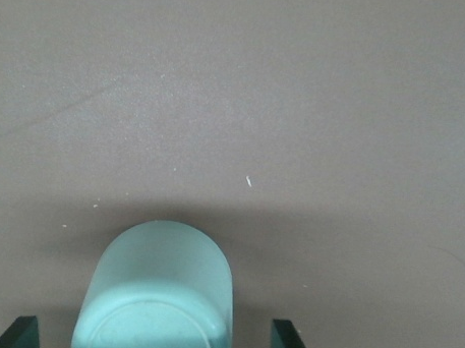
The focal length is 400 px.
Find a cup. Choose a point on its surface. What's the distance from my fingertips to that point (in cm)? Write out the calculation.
Where the fingertips would meet: pixel (158, 329), depth: about 16.4 cm
Cup: pixel (152, 341), depth: about 12.9 cm
Forward = object depth - fingertip depth = 12.9 - 16.4 = -3.5 cm
Right of the fingertips: about 0.0 cm
Down from the fingertips: about -0.9 cm
Distance = sqrt(forward^2 + right^2 + down^2) = sqrt((-3.5)^2 + 0.0^2 + (-0.9)^2) = 3.6 cm
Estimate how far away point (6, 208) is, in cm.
21.3
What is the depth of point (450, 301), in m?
0.22
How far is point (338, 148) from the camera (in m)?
0.21
